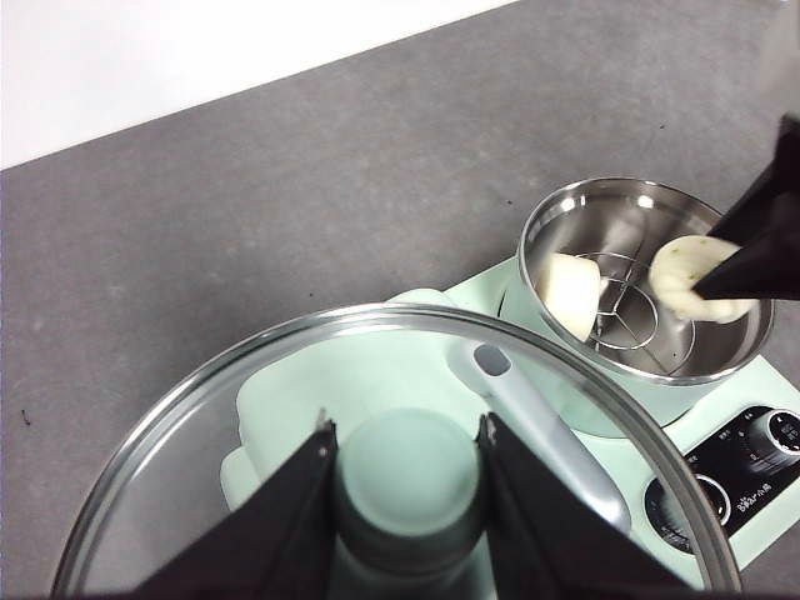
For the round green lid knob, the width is 2.5 cm.
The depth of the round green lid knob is 9.3 cm.
